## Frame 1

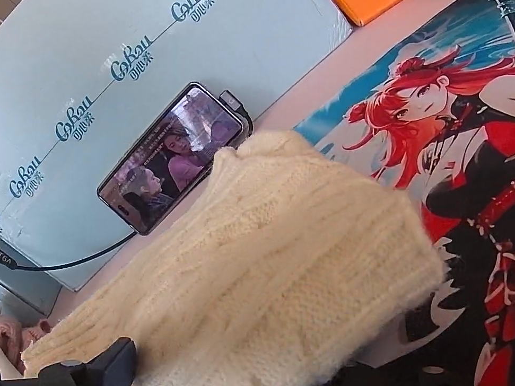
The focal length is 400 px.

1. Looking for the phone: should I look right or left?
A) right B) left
B)
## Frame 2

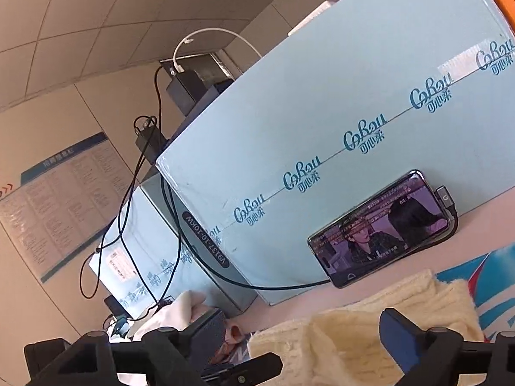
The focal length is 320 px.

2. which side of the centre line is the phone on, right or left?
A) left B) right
B)
